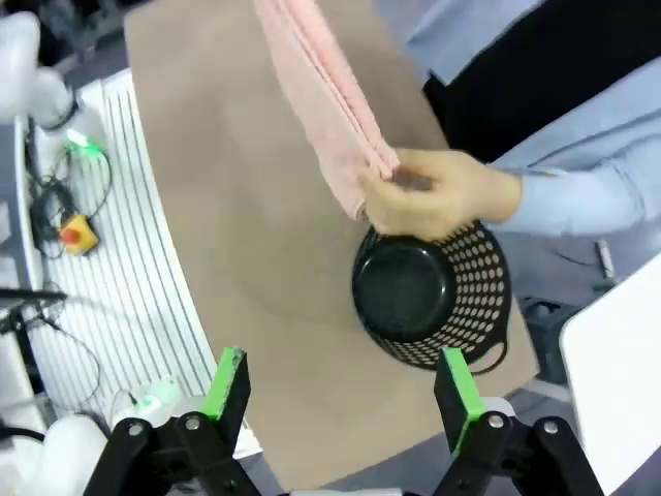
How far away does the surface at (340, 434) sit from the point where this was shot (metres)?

About 0.663 m.

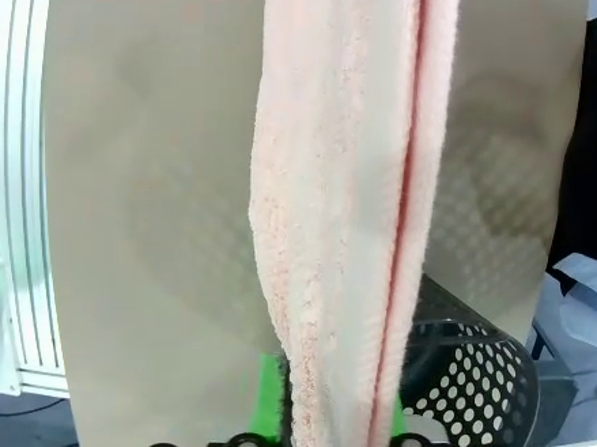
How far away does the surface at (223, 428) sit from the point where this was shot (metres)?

About 0.593 m.

